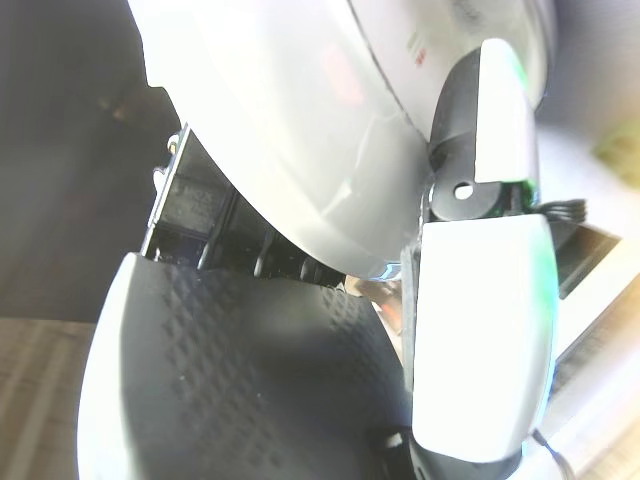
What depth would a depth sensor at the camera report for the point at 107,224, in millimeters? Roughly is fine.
roughly 893 millimetres
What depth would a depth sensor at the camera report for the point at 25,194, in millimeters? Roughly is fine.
roughly 738 millimetres
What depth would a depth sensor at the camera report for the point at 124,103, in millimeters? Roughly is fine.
roughly 745 millimetres
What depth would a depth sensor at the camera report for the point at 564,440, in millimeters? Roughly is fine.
roughly 395 millimetres
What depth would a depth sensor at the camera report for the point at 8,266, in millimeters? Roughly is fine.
roughly 813 millimetres
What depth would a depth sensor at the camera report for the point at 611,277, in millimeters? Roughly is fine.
roughly 475 millimetres
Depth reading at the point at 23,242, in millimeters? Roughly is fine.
roughly 799 millimetres
